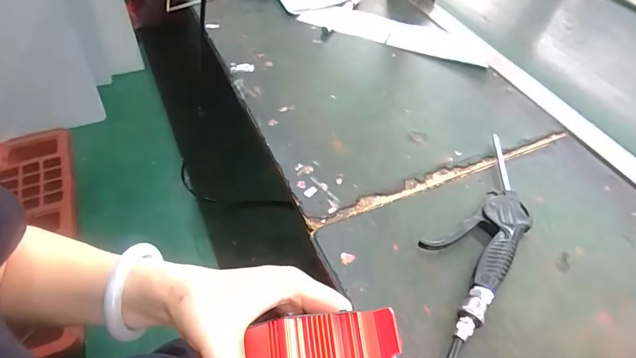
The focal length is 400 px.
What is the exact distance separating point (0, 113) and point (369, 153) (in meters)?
1.26

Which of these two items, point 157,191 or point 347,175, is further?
point 157,191

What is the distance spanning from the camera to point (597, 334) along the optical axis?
37.3 centimetres

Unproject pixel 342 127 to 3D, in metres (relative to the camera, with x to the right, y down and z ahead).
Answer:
(0.033, -0.069, 0.537)

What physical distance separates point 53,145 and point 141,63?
0.51 m

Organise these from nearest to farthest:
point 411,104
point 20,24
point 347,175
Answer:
point 347,175, point 411,104, point 20,24

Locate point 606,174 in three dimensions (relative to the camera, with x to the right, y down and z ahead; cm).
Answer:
(36.1, -0.5, 49.6)

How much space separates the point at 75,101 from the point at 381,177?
4.042 feet

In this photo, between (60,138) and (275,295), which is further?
(60,138)

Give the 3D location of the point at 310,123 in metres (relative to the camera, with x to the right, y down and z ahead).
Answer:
(-0.010, -0.076, 0.542)

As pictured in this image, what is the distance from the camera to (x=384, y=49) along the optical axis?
2.150 feet

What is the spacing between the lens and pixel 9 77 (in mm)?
1185

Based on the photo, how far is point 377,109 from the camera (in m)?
0.57

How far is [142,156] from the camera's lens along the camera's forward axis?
137.6 cm

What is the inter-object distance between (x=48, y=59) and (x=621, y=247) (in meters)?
1.50

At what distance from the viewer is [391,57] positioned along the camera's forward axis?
0.64 metres

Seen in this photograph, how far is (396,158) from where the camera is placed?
0.51 metres

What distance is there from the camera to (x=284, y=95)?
1.867ft

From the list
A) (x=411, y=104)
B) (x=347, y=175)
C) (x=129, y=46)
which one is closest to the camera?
(x=347, y=175)

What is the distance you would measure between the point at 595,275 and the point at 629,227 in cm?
8.5

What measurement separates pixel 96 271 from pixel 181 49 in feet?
4.36

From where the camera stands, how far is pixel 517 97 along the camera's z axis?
0.58m

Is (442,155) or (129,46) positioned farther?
(129,46)
